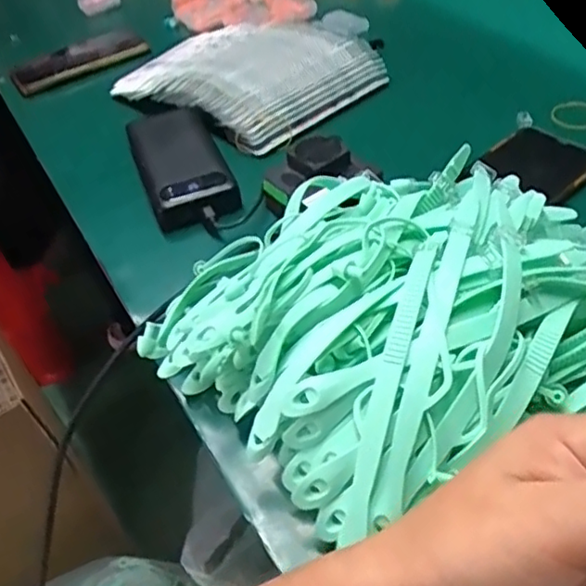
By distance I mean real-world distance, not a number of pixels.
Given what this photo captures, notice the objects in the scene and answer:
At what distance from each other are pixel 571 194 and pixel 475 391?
269 mm

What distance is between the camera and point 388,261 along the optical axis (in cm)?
35.2

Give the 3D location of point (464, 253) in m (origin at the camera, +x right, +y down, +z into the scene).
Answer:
(0.095, -0.022, 0.338)

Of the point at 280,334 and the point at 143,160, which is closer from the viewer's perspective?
the point at 280,334

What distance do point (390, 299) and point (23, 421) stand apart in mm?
508

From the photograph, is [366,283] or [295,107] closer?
[366,283]

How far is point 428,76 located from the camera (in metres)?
0.656

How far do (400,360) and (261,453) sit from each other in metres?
0.091

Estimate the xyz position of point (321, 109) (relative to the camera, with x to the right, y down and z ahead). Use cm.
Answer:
(2.7, -17.5, 58.0)

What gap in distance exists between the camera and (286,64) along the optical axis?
0.567 metres

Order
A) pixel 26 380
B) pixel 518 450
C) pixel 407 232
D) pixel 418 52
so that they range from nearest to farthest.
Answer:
pixel 518 450
pixel 407 232
pixel 418 52
pixel 26 380

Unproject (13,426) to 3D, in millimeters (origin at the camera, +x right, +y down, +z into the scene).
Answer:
(-307, 147, 666)

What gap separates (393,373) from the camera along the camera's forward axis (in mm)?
305

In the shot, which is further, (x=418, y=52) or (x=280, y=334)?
(x=418, y=52)

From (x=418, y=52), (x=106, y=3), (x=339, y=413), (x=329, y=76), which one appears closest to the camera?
(x=339, y=413)

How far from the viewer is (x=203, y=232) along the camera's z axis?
49.2 centimetres

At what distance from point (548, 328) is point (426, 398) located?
82 mm

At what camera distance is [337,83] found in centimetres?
58.9

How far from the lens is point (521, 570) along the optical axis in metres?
0.170

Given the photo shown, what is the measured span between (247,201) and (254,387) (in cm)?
19.7

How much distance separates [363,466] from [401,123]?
42.8cm

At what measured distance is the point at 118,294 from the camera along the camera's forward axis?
0.454 metres

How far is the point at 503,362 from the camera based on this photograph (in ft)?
0.988
